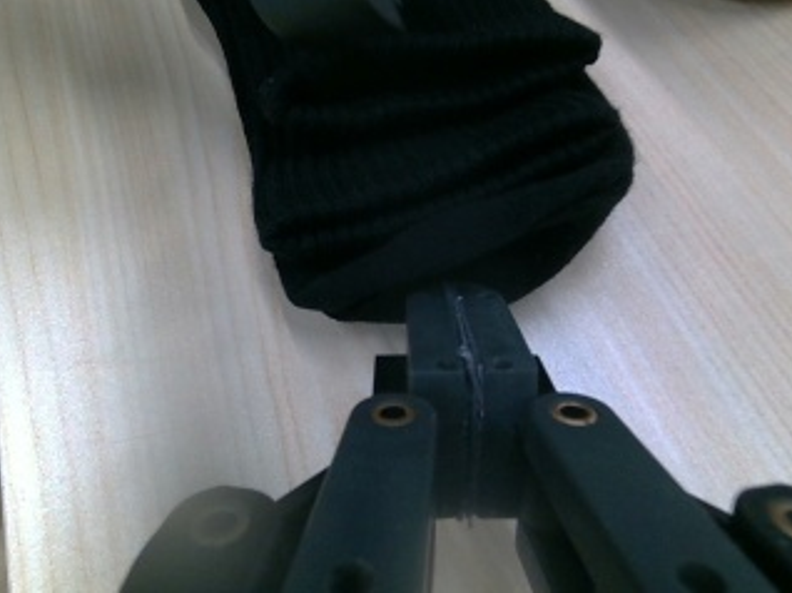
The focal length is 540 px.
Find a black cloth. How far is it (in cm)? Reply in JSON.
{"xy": [519, 155], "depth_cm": 9.9}
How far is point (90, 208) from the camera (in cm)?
14.2
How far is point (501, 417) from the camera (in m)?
0.073
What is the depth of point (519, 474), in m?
0.074
